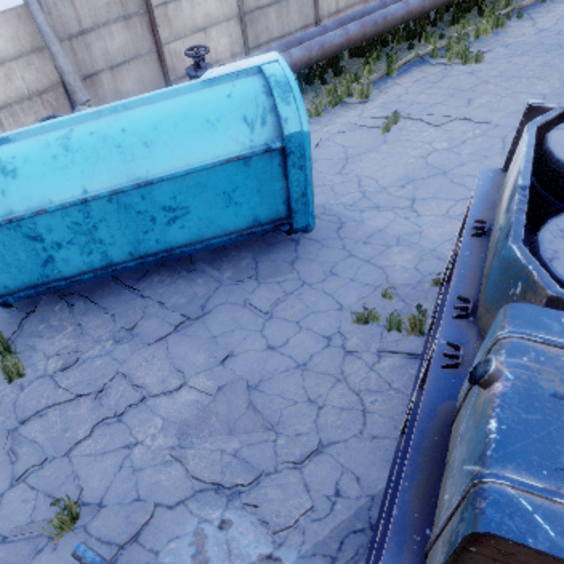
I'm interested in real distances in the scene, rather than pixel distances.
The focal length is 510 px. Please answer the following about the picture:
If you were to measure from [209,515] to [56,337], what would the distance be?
4.48 meters

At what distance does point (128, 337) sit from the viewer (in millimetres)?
7946

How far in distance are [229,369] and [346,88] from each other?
10311 millimetres

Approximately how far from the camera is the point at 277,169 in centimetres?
831

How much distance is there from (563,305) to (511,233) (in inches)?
26.5

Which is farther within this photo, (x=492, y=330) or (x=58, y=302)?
(x=58, y=302)

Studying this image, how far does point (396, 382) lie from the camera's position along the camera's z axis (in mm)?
6587

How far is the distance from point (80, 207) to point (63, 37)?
798cm

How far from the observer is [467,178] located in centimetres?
1055

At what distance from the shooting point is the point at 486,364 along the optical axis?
8.37 feet

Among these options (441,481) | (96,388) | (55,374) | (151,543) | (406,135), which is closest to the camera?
(441,481)

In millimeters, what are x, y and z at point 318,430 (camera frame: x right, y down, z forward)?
(421, 1808, 6087)

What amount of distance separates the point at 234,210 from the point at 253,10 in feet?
35.2

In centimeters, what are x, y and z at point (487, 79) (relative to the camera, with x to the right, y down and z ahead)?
(497, -486, 1448)

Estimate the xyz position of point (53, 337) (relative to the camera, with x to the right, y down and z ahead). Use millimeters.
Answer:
(-3856, 935, 8187)

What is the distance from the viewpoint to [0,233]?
7.54 m

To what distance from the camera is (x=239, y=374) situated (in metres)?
7.01

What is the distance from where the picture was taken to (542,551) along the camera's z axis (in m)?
1.84

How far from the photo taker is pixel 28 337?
8.28 metres

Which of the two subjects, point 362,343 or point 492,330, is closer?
point 492,330

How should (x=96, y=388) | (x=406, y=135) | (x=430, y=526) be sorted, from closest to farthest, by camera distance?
(x=430, y=526)
(x=96, y=388)
(x=406, y=135)

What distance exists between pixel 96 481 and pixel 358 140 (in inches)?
384

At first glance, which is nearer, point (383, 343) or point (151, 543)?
point (151, 543)
